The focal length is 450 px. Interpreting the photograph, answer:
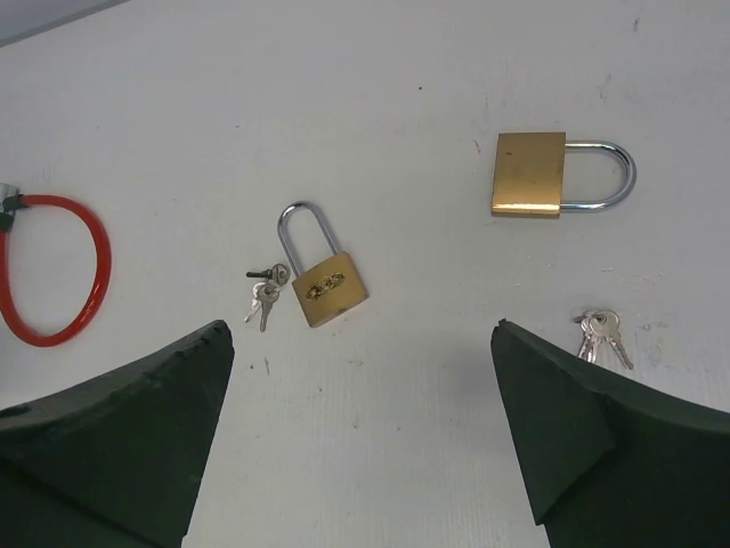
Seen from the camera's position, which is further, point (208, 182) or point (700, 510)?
point (208, 182)

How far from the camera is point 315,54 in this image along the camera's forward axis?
0.448 meters

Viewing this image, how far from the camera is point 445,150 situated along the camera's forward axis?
379 millimetres

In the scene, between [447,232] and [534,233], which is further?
[447,232]

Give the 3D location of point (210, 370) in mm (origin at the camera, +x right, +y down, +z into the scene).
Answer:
(-45, 27, 127)

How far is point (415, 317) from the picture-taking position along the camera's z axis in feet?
1.181

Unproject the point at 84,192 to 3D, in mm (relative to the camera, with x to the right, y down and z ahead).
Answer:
(-340, -102, 531)

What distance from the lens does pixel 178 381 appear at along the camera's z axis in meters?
0.106

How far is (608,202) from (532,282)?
0.256 ft

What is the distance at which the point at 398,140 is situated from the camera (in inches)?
15.59

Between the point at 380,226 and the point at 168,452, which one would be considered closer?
the point at 168,452

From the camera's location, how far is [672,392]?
0.952 feet

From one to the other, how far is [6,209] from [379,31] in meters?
0.514

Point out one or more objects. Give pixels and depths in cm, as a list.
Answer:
- tall padlock (329, 288): 37.6 cm

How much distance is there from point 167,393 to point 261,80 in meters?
0.440

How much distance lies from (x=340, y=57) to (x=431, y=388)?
0.326 meters

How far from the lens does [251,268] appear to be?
16.74 inches

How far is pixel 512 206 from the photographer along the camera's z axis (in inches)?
13.31
